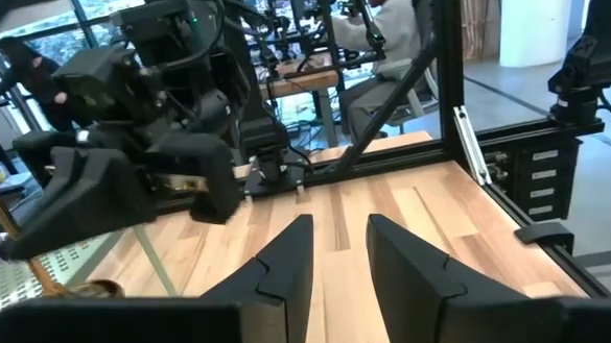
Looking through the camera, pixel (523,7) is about 3.90 m away.
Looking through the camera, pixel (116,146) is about 0.26 m away.
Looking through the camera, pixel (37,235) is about 0.21 m away.
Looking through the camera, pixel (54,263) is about 0.34 m away.
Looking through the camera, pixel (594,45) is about 0.58 m away.
